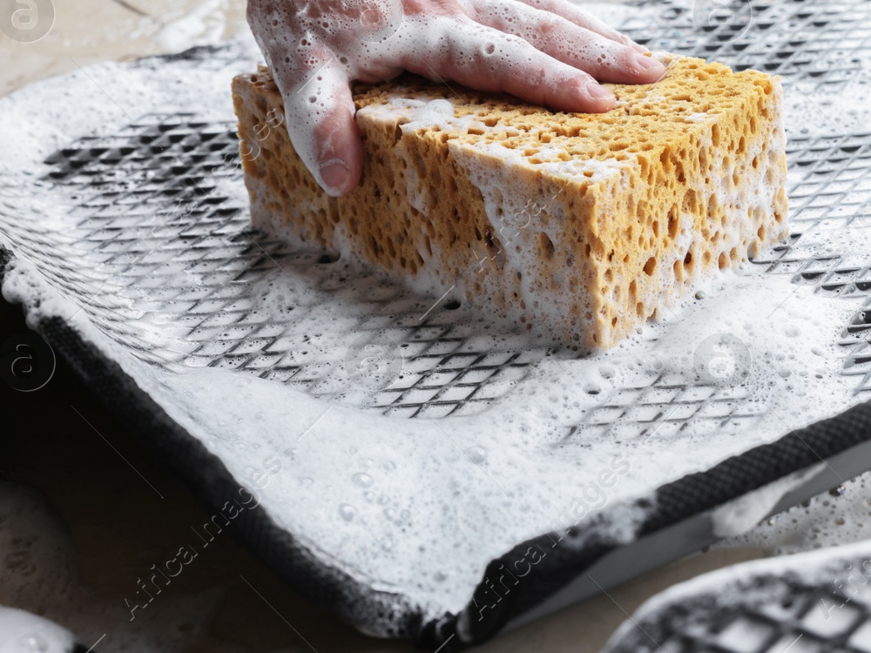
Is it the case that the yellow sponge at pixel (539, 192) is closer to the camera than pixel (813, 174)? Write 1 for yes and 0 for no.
1
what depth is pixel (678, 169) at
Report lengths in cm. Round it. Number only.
73
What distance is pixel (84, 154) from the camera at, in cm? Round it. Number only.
88
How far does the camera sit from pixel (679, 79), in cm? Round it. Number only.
77
